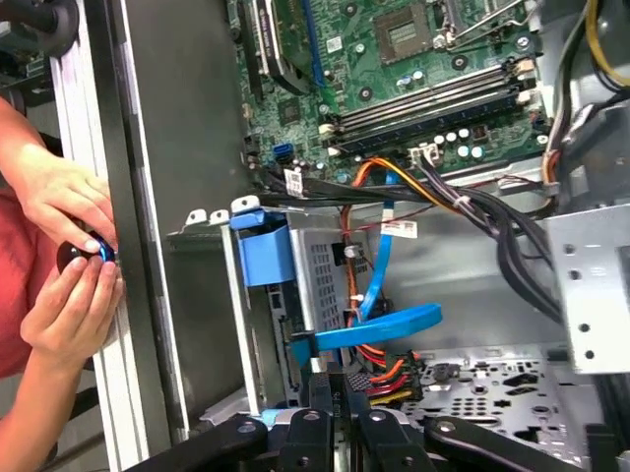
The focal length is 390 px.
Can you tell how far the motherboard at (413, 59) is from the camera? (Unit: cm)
It's roughly 31.1 cm from the lens.
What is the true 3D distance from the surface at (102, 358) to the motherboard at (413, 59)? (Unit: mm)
That's roughly 492 mm.
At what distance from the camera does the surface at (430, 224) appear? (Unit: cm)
32.5 cm or so.
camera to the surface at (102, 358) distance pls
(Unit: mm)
493 mm.
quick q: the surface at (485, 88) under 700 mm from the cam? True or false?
True
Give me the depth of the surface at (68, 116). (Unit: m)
Its depth is about 0.516 m.
